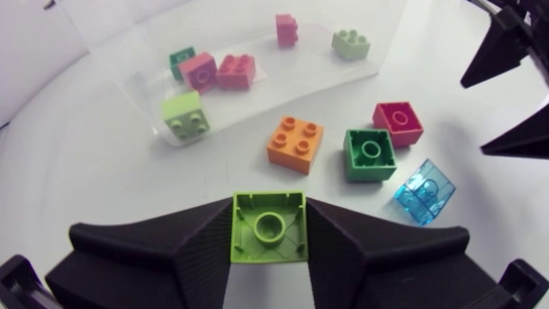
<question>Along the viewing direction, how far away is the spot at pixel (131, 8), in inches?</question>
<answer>3.0 inches</answer>
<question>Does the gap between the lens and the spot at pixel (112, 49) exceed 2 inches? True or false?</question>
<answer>true</answer>
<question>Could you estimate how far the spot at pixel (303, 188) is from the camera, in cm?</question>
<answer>15.6 centimetres</answer>
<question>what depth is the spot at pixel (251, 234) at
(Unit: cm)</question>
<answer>9.6 centimetres</answer>
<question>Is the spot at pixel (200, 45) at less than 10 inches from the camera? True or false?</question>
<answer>true</answer>
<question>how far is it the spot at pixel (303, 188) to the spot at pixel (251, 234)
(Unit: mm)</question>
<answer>68 millimetres</answer>
